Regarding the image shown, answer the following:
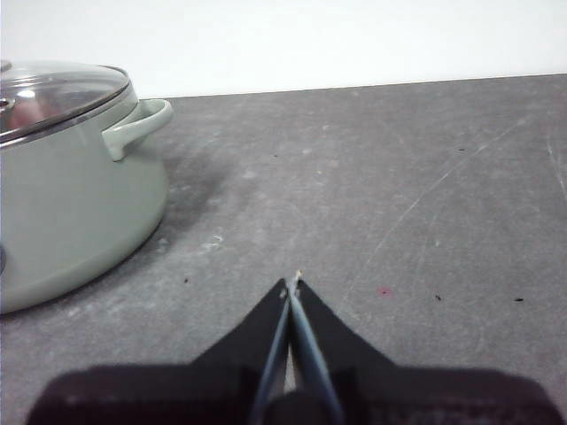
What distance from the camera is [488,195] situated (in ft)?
1.254

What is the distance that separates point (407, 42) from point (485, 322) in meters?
0.567

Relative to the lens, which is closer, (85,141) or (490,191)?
(85,141)

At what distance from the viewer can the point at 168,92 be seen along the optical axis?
2.655 ft

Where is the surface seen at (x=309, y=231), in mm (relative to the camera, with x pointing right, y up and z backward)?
(17, -19, -366)

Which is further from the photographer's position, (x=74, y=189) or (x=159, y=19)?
(x=159, y=19)

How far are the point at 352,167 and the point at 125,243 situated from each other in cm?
25.9

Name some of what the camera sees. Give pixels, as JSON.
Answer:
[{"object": "lid", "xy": [53, 93]}]

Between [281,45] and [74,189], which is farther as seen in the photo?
[281,45]

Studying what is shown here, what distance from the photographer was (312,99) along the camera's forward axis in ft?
2.286

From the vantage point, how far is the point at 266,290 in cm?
30.6

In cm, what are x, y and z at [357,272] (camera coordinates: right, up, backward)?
(5.2, -4.8, -31.2)

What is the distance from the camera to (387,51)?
703 mm

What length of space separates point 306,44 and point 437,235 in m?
0.507

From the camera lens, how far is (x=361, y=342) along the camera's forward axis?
0.089 meters

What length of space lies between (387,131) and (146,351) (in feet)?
1.338

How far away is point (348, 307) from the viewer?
0.283m

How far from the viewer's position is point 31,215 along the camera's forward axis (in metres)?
0.267
